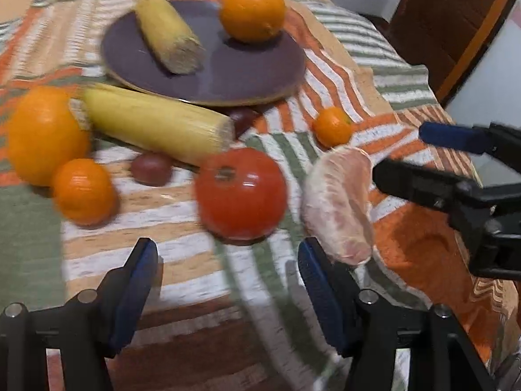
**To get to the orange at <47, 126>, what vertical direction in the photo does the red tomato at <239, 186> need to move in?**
up

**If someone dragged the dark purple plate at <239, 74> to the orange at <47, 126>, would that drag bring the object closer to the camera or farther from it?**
closer

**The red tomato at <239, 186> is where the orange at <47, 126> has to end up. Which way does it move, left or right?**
right

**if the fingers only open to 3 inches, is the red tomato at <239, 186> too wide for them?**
No.

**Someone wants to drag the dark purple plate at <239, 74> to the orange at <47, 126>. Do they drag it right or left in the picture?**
left

